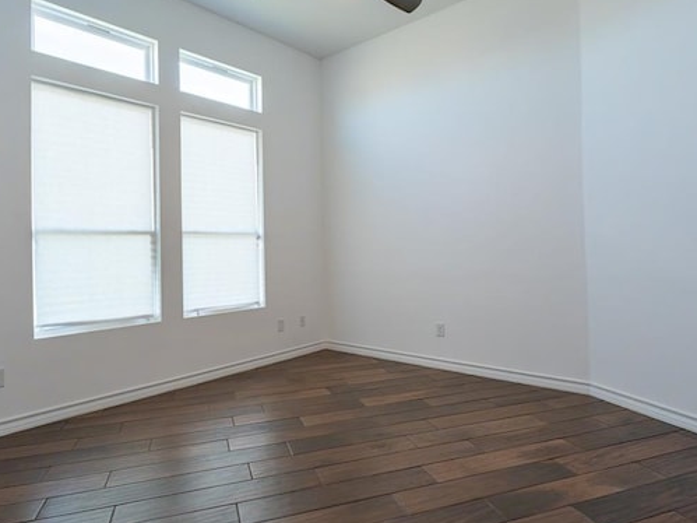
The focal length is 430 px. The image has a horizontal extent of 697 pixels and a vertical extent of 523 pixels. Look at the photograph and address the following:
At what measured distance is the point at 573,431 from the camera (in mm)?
2485

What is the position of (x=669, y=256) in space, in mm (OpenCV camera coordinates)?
(1937, -29, 2495)

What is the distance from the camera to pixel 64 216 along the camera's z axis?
10.1 feet

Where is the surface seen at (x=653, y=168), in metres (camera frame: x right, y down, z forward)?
(1.89, -0.58, 2.57)

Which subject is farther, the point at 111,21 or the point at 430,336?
the point at 430,336

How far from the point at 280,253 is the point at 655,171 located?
325 centimetres

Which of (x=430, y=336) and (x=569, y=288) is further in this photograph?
(x=430, y=336)

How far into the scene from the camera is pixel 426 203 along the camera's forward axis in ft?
13.1

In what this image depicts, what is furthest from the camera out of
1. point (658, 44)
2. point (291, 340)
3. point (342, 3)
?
point (291, 340)

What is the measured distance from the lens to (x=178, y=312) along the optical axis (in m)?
3.65

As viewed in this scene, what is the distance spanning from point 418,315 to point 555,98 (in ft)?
7.13

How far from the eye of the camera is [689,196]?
7.79ft

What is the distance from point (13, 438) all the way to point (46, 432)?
0.16 metres

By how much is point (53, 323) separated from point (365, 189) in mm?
2857

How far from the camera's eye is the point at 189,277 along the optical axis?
3781mm

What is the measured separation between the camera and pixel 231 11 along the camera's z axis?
3835 mm

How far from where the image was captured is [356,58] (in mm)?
4510

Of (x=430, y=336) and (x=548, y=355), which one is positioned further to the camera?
(x=430, y=336)

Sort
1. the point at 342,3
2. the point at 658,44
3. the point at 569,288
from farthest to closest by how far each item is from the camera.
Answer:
1. the point at 342,3
2. the point at 569,288
3. the point at 658,44

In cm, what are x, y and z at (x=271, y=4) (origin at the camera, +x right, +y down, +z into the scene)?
(-65, -219, 371)

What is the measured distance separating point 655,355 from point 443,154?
2.26 m

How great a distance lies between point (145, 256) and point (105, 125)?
1.00m

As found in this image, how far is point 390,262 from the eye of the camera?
4303 mm
